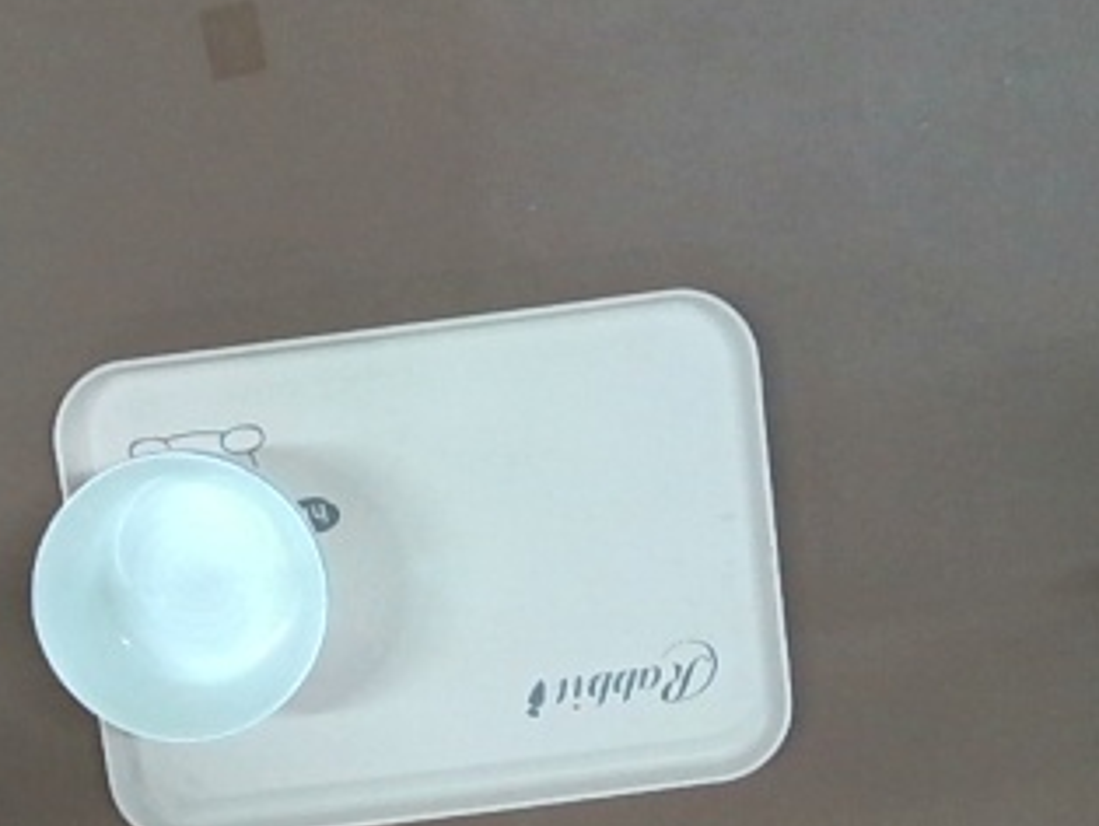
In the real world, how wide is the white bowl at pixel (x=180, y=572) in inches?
4.7 inches.

